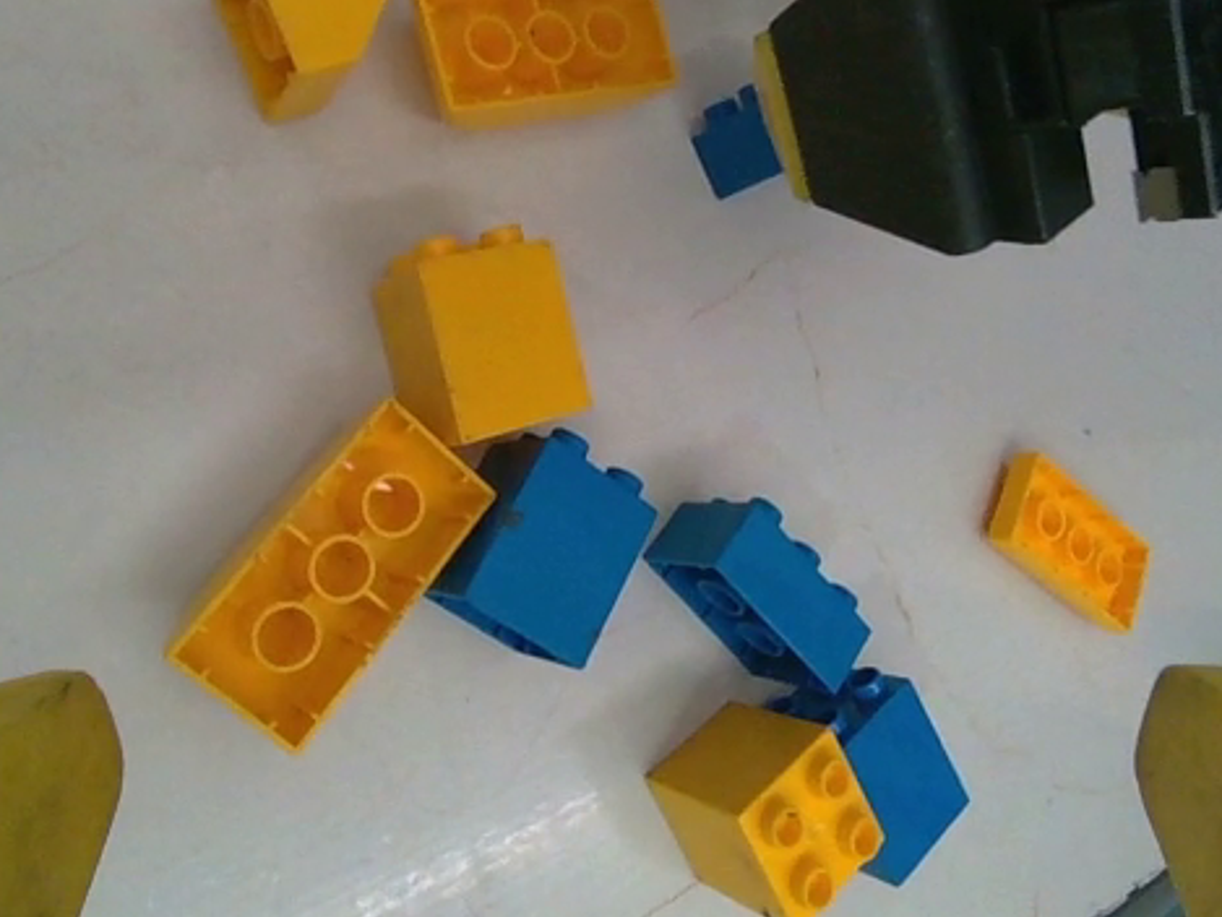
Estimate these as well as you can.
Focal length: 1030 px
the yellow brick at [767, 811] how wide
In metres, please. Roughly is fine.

0.05 m

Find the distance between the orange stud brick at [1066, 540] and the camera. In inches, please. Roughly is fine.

13 in

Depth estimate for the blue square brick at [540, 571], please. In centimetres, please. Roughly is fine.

21 cm

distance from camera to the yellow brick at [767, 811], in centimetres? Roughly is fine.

22 cm

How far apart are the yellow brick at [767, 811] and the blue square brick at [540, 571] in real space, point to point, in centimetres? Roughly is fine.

7 cm

